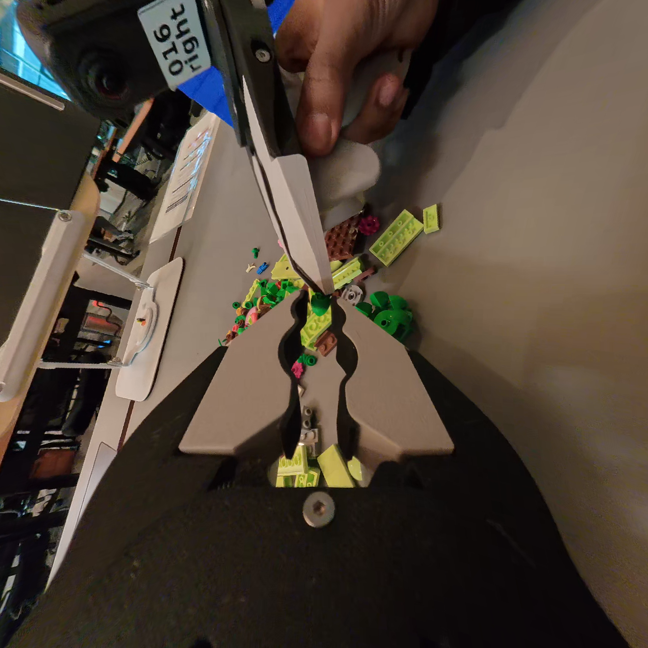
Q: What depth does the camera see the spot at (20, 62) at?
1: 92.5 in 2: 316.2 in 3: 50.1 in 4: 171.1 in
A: 4
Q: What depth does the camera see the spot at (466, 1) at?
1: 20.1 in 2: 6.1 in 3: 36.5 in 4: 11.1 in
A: 2
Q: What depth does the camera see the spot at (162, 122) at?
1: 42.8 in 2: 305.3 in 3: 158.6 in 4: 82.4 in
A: 4
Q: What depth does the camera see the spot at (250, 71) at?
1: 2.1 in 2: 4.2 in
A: 2
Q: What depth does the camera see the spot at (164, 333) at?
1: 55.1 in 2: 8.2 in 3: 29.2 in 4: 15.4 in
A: 4
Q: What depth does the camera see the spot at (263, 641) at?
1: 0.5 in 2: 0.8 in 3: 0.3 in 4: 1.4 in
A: 4
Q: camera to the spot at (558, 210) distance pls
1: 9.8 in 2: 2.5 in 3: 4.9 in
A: 3
